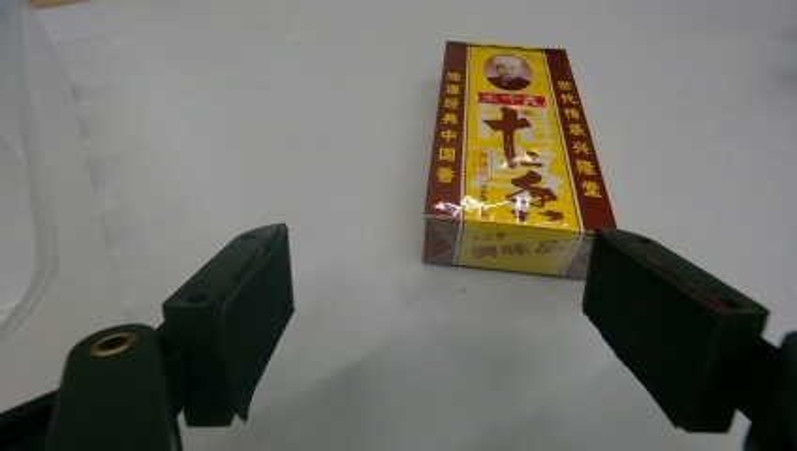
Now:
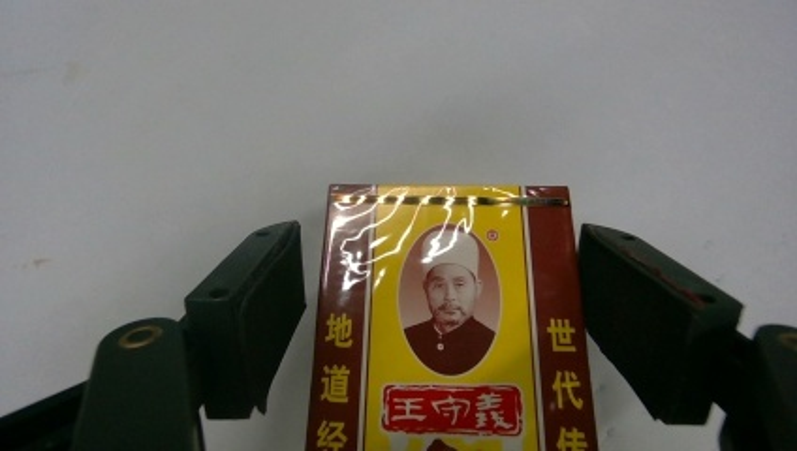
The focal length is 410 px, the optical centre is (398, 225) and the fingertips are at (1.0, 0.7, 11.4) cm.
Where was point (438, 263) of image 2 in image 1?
[501, 63]
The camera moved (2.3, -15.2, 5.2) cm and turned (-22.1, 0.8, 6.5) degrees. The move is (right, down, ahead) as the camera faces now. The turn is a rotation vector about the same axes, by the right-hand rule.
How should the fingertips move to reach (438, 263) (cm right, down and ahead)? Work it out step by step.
Match in image 1: (501, 63)
Lens distortion: small
With the camera's turn undone = (501, 63) rotated by (22.1, -0.8, -6.5) degrees = (489, -180)
Disparity in y = -180 - 263 = -443 px
Pixels from centre = -180 - 225 = -405 px
Depth = (focal length * move down - pixels from centre * move ahead) / disparity = (410 * (-15.2) - (-405) * 5.2) / (-443) = (-6232 - (-2106)) / (-443) = -4126 / (-443) = 9.3 cm
Right of the camera = (x - centre x) * depth / focal length = (438 - 398) * 9.3 / 410 = 0.9 cm
Down from the camera = (y - centre y) * depth / focal length = (263 - 225) * 9.3 / 410 = 0.9 cm
Offset = (right, down, depth) - fingertips = (0.9, 0.9, 9.3) - (1.0, 0.7, 11.4) = (-0.1, 0.2, -2.1) cm
Between the fingers? yes
